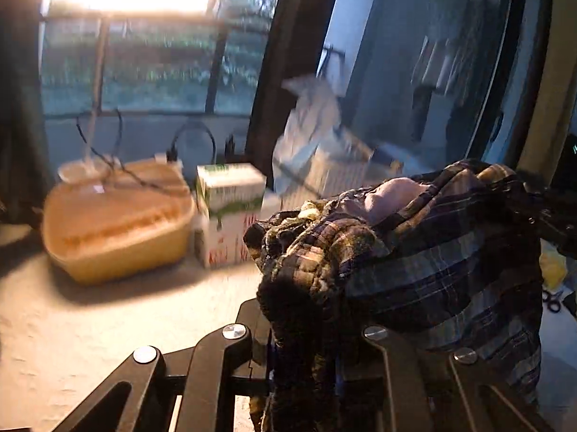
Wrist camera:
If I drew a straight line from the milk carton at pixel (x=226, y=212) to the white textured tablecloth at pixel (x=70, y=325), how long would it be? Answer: Close to 208 millimeters.
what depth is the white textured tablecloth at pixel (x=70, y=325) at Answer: Somewhere near 187 millimeters.
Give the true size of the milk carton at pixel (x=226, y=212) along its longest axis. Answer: I make the milk carton at pixel (x=226, y=212) about 119 millimeters.
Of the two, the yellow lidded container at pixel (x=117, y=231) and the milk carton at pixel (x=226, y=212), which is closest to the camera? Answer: It's the yellow lidded container.
